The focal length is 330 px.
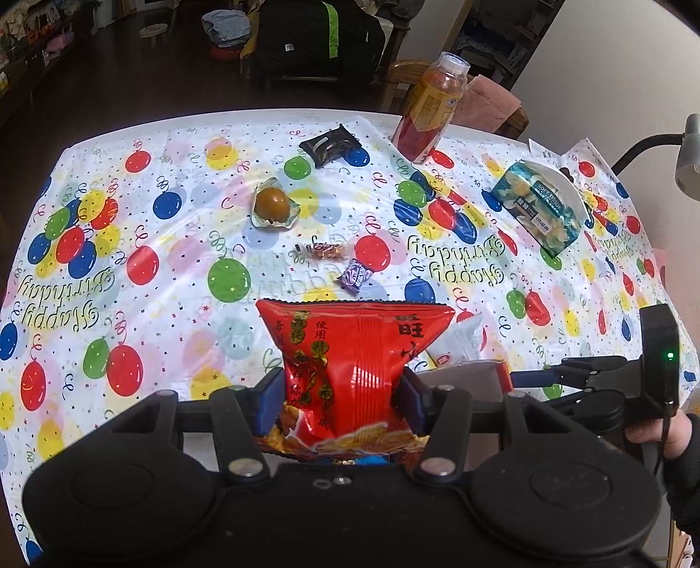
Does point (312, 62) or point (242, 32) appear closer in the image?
point (312, 62)

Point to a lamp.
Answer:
[687, 157]

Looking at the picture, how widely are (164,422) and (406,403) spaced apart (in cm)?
8.7

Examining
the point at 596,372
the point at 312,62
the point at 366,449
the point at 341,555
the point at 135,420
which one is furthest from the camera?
the point at 312,62

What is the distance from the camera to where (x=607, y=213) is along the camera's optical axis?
22.22 inches

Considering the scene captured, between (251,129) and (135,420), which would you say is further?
(251,129)

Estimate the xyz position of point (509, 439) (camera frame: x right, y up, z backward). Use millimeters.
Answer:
(41, -35, -67)

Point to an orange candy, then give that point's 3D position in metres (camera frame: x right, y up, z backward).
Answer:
(326,252), at (-0.020, 0.050, -0.364)

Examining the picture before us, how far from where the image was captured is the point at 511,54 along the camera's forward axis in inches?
87.86

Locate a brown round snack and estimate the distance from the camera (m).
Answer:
(271, 204), 0.349 m

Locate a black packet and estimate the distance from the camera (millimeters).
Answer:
[330,144], 414 millimeters

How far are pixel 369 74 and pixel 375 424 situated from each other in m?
1.949

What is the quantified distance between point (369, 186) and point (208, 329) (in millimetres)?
280

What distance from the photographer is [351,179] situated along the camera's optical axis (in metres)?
0.426

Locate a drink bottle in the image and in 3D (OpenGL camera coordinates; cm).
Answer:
(431, 109), at (12.3, 26.3, -39.2)

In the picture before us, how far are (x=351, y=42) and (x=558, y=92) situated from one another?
113.0 centimetres

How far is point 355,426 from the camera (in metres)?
0.129

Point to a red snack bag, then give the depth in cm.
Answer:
[354,349], 13.7 cm

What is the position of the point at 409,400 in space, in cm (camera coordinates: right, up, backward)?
(2.5, -3.9, -11.9)

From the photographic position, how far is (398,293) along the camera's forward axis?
36.3cm

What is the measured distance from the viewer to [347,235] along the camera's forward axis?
38.5cm

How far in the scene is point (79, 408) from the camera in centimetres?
22.4

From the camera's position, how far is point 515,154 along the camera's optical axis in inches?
22.43
